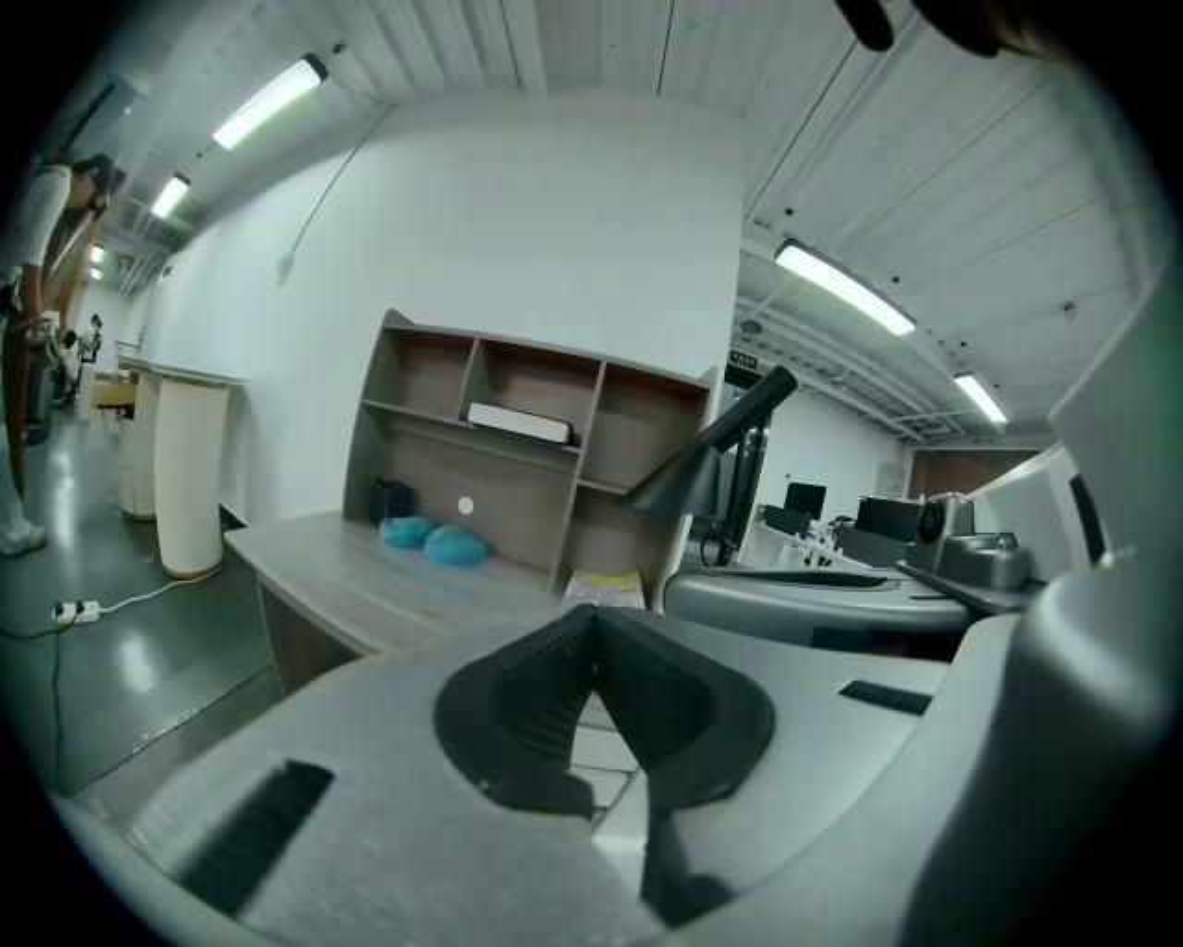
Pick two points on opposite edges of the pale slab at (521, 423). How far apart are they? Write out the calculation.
Real size ≈ 23.2 cm
Edge pixels: (469, 411), (575, 436)
Apparent size = √((575 - 469)² + (436 - 411)²) = 109 px
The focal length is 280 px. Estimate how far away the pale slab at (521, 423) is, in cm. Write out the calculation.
Depth = focal length × real size / apparent size = 280 × 23.2 / 109 = 59.6 cm
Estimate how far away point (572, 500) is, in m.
0.594
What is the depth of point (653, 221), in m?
0.715
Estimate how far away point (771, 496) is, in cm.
309.8
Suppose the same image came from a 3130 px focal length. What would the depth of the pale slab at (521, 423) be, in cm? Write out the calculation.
Depth = focal length × real size / apparent size = 3130 × 23.2 / 109 = 666.2 cm
